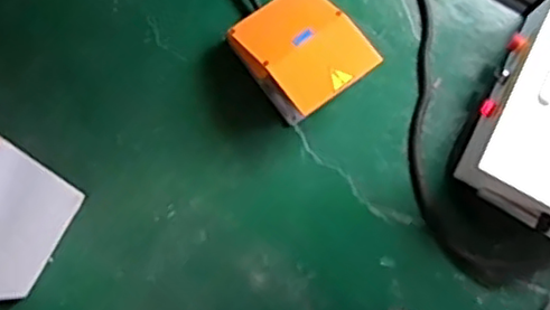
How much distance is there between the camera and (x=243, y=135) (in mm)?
1291

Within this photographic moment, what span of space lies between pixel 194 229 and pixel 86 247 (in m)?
0.183

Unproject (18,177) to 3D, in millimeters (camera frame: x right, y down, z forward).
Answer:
(-415, 36, 1168)

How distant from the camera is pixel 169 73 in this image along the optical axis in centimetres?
129.6

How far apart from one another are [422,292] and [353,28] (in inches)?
18.33

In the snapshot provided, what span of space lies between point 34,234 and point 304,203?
45.7 centimetres

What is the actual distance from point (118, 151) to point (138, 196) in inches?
3.32

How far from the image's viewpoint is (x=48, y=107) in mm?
1226

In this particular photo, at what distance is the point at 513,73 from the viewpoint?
125.0cm

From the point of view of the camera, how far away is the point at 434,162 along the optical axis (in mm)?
1307

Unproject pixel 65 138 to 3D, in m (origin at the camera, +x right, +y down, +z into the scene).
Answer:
(-0.358, -0.029, 1.230)

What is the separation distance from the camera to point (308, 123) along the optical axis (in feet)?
4.154

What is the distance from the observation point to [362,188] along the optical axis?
1.269 metres

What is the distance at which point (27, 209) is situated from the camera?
3.889 ft

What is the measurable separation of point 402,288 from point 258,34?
1.640 feet

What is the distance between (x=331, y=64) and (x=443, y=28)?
0.838 ft

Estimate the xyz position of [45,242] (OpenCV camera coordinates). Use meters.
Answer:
(-0.381, 0.144, 1.207)

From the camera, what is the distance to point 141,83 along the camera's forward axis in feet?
4.190
